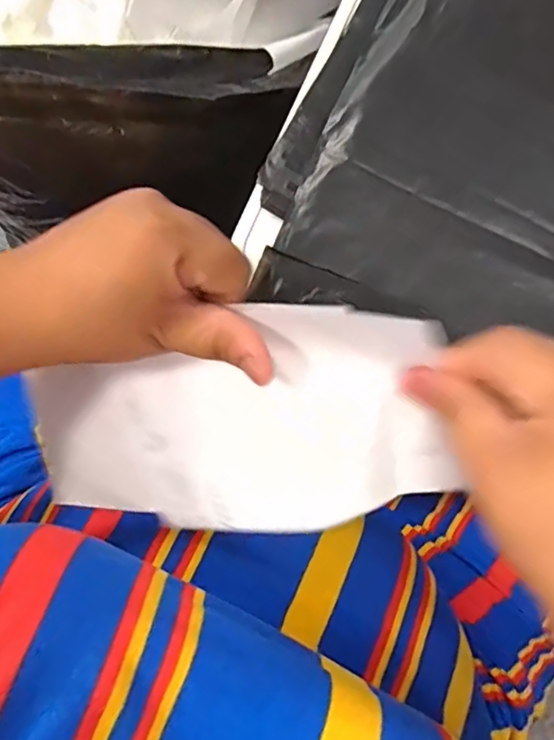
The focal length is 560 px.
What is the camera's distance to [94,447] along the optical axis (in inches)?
11.01

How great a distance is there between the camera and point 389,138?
0.34m

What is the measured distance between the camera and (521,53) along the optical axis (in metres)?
0.34

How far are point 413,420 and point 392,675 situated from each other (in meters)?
0.13

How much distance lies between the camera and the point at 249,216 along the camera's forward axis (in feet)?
1.16

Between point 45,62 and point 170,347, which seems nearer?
point 170,347

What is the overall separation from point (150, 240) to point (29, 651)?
13.8 centimetres

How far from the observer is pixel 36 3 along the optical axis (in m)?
0.45

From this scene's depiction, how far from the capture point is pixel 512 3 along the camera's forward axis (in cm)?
33.9

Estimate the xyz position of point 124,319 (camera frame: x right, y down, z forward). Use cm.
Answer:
(-5.6, -1.8, 20.2)

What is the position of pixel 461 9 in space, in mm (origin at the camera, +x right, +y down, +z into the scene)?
(114, -222, 342)

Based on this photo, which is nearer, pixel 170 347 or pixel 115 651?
pixel 115 651

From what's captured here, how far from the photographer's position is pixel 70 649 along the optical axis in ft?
0.58

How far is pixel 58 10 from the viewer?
0.46 metres

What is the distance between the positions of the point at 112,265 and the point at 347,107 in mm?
222

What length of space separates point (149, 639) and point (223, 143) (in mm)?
400

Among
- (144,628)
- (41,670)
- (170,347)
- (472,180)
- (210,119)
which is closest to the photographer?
(41,670)

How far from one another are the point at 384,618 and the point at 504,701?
16.1cm

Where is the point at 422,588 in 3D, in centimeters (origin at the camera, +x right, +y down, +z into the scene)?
(8.4, 12.6, 32.0)

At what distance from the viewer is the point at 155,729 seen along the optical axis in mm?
176

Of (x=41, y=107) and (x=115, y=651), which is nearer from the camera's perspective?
(x=115, y=651)

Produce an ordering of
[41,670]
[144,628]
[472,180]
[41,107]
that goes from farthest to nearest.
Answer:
[41,107] → [472,180] → [144,628] → [41,670]

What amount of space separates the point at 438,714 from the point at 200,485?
16.8 cm
